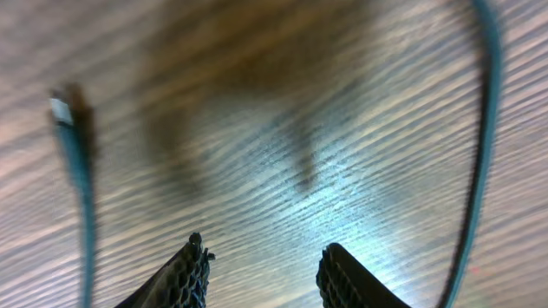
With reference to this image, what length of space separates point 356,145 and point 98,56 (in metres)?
0.090

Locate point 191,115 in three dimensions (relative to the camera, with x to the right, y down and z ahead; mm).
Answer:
(-28, -13, 94)

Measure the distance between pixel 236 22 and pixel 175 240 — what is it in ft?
0.304

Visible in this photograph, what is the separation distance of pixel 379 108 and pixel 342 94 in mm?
15

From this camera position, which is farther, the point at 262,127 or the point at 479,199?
the point at 479,199

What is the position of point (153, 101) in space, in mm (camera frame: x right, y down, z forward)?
(-39, -17, 91)

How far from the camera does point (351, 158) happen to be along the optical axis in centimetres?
10.6

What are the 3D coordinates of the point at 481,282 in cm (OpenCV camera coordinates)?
(11.1, 6.9, 15.0)

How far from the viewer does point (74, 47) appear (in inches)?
3.21

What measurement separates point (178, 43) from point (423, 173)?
10.1 centimetres

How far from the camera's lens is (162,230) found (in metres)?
0.119

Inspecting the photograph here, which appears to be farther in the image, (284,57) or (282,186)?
(282,186)

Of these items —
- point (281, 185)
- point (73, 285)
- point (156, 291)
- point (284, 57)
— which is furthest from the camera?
point (73, 285)

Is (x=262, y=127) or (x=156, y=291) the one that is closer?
(x=156, y=291)

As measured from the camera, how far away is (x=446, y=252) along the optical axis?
5.37 inches

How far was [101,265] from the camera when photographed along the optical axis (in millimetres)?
128

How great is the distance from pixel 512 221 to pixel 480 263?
28mm

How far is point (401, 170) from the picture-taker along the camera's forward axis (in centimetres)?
11.0

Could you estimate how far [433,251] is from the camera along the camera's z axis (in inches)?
5.34

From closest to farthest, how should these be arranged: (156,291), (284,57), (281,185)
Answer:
(156,291) < (284,57) < (281,185)

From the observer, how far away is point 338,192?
0.374 ft

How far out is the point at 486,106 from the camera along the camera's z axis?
0.323ft
